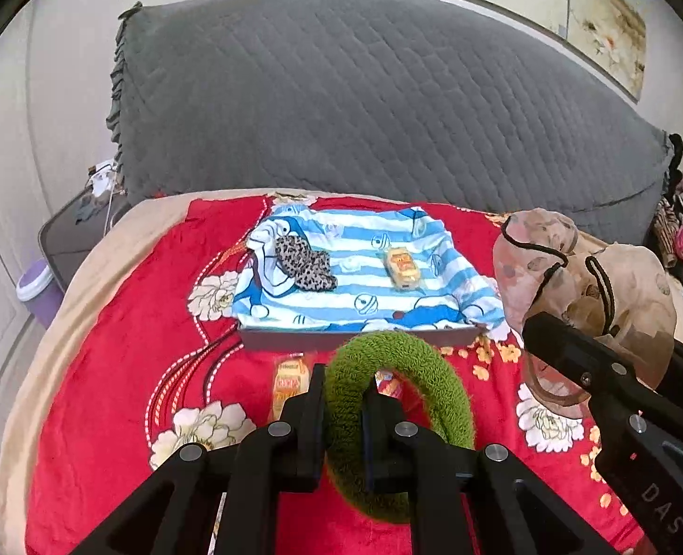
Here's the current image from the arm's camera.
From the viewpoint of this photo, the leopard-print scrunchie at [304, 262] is 42.6 cm away.
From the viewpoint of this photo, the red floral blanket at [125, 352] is 30.3 cm away.
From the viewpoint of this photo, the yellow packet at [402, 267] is 44.4 cm away.
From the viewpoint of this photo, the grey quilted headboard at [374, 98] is 61.2 cm away.
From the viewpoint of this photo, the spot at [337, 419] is 9.4 cm away.
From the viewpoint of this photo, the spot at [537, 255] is 11.4 cm away.
